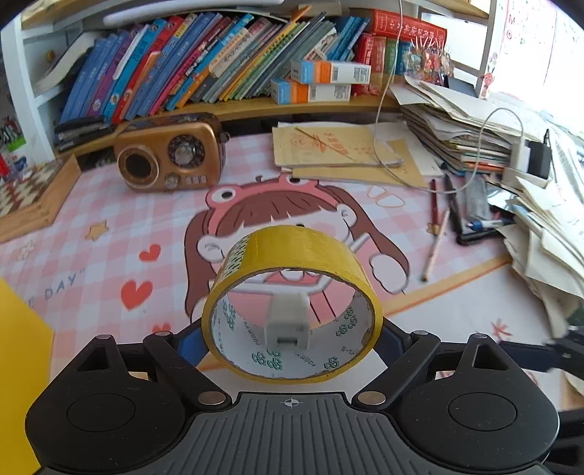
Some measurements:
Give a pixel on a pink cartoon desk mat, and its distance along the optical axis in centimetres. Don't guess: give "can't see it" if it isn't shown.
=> (x=110, y=233), 26.2 centimetres
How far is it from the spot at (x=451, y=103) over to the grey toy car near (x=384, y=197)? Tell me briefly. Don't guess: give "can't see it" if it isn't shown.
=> can't see it
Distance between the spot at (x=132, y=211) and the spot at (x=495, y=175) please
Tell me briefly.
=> As the crow flies, the spot at (x=132, y=211) to the spot at (x=495, y=175) is 55.7 centimetres.
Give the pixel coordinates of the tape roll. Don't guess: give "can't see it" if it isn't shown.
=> (x=292, y=303)
